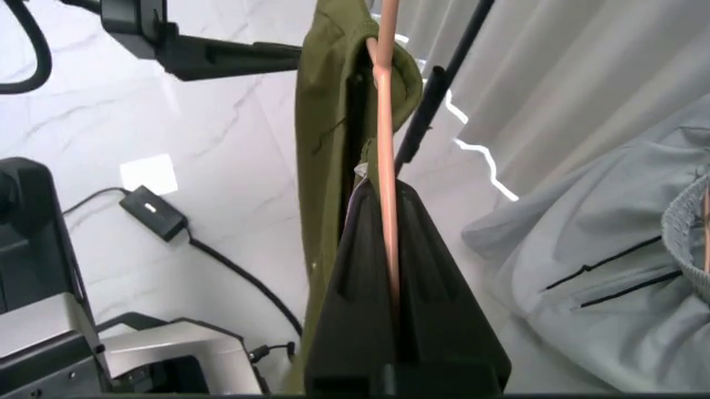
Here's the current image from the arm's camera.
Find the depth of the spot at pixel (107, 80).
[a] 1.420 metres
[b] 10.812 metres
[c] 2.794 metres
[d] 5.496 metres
a
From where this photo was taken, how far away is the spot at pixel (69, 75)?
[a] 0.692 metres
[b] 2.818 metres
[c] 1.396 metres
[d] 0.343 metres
c
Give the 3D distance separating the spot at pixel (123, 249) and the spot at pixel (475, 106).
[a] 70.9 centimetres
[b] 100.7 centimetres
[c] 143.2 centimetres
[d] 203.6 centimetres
c
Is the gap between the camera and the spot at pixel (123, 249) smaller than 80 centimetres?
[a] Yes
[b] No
b
